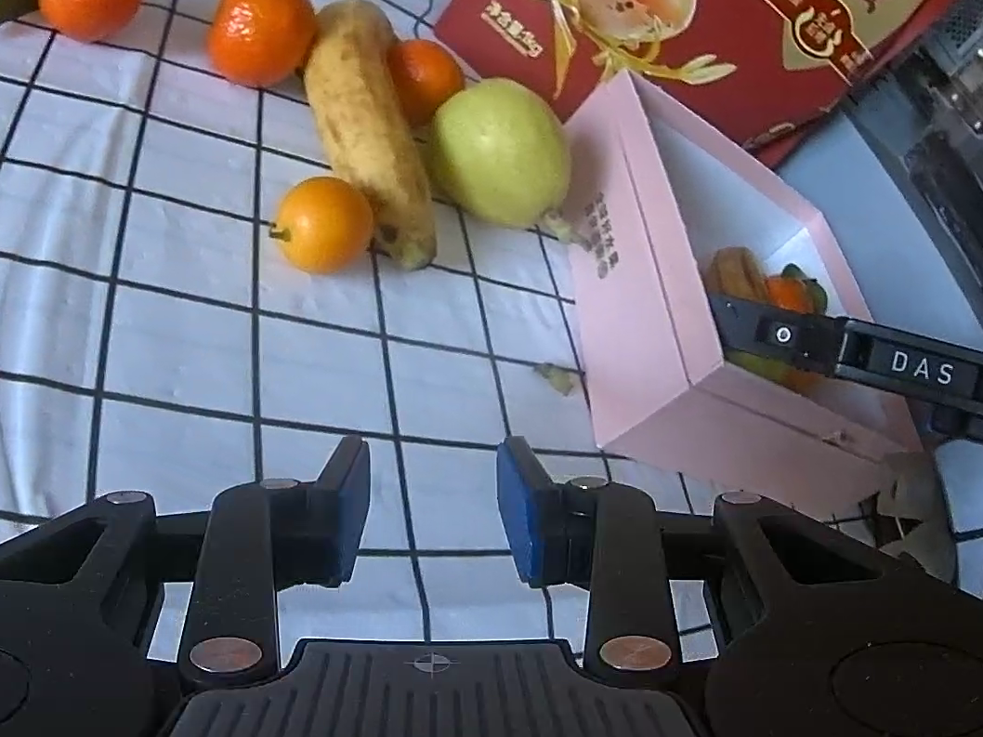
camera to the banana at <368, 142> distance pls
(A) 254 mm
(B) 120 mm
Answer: A
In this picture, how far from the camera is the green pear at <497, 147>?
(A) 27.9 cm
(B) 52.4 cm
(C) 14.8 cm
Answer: A
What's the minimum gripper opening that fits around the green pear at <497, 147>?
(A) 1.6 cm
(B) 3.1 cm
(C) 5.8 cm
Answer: C
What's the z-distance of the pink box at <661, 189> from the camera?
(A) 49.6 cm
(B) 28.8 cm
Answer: B
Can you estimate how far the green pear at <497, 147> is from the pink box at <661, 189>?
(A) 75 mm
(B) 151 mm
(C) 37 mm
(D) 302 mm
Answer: A
